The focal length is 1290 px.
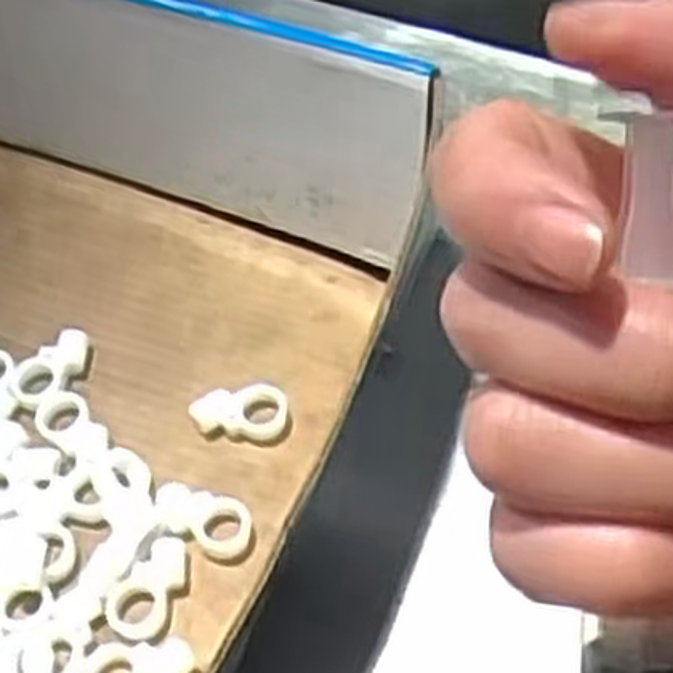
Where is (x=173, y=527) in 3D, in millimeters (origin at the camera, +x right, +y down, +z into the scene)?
(-49, 57, 393)

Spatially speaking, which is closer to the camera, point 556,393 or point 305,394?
point 556,393

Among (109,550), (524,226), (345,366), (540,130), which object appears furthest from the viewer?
(345,366)

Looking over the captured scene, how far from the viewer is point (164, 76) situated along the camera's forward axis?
1.453ft

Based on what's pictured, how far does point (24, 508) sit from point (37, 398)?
0.04 m

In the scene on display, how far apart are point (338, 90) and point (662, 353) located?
0.837 feet

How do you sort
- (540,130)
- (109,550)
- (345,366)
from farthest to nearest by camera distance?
(345,366)
(109,550)
(540,130)

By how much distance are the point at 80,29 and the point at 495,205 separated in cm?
30.6

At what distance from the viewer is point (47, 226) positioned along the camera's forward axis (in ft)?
1.56

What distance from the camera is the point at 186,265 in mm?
460

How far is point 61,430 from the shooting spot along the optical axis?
419 millimetres

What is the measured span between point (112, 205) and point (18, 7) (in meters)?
0.08

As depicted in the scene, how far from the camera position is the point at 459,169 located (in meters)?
0.18

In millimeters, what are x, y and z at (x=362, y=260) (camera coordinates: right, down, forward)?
(9, -27, 447)

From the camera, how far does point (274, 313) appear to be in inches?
17.47

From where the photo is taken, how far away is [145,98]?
45.4 centimetres

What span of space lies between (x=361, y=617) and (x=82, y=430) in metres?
0.11

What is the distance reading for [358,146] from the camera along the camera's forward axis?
422mm

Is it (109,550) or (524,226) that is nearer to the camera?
(524,226)

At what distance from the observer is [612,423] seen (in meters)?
0.18

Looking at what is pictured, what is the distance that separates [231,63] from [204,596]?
0.17 meters

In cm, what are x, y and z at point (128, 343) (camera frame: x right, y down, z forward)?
(-7.1, 0.2, 44.4)
